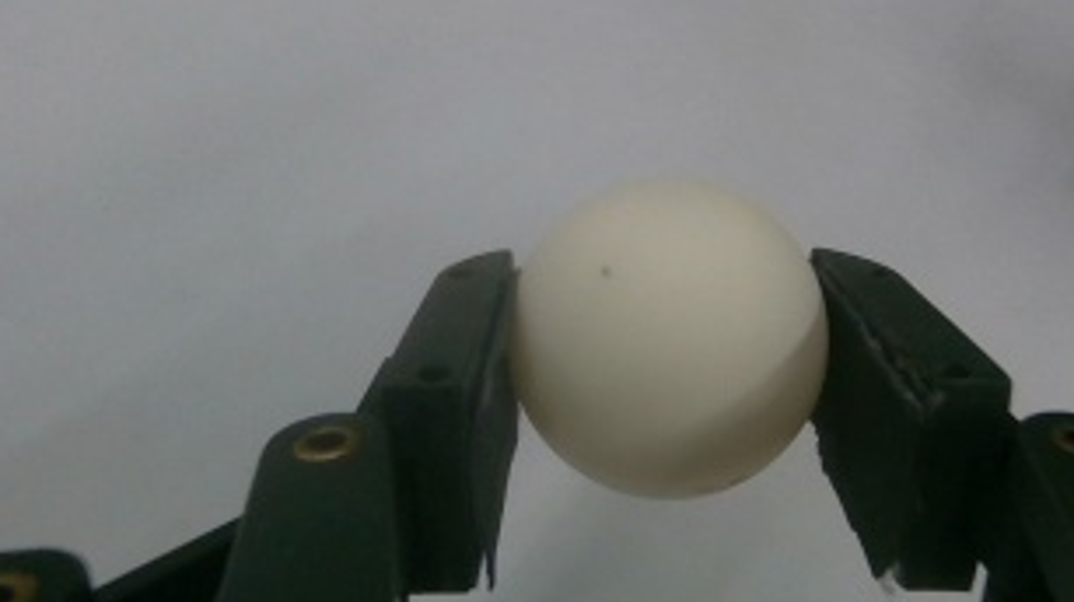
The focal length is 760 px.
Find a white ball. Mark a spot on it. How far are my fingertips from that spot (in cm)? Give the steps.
Where the fingertips would meet: at (652, 316), depth ≈ 11.4 cm
White ball: at (673, 337), depth ≈ 7.3 cm
Forward = object depth − fingertip depth = 7.3 − 11.4 = -4.1 cm
Right of the fingertips ≈ -0.1 cm
Down from the fingertips ≈ -0.1 cm
Straight-line distance = √(forward² + right² + down²) = √((-4.1)² + (-0.1)² + (-0.1)²) = 4.1 cm
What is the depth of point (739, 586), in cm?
18.0
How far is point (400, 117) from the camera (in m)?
0.23
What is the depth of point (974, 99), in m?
0.31
